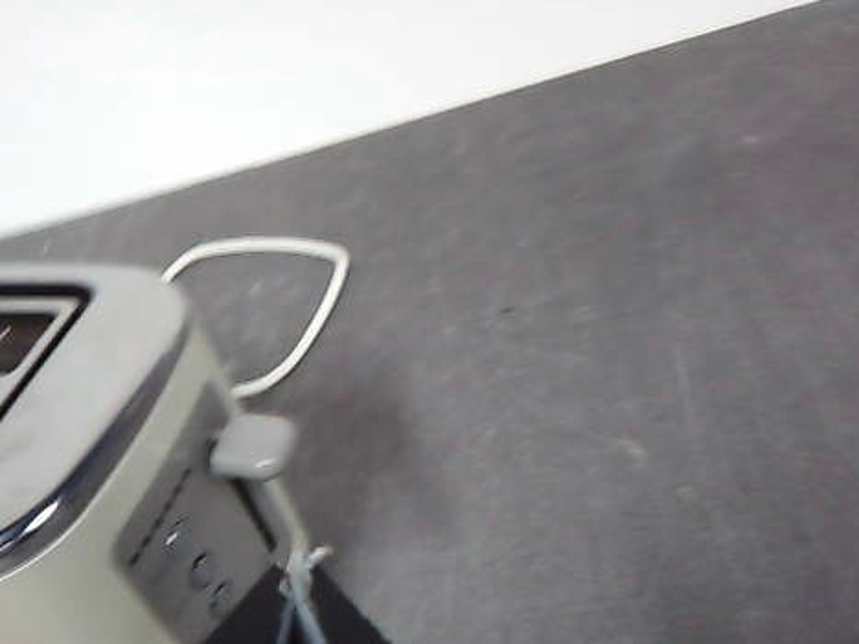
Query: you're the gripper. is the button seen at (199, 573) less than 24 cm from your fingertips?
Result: Yep.
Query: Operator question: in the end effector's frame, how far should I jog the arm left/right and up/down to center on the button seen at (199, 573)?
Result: 4.1 cm left; 9.4 cm down.
